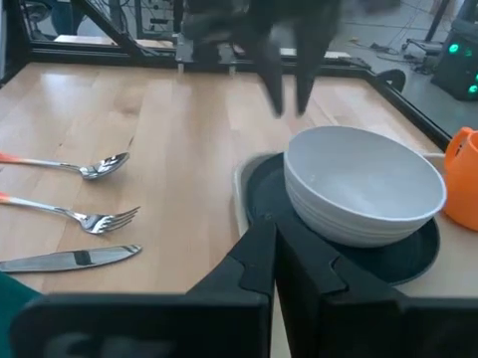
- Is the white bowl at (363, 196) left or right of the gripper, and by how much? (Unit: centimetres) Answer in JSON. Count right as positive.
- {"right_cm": 12.9}
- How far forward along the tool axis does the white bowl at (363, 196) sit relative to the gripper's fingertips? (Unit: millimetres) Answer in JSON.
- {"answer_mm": 237}
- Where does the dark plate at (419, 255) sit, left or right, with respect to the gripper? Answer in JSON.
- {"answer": "right"}
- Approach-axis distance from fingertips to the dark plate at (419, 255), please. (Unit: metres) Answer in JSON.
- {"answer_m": 0.159}
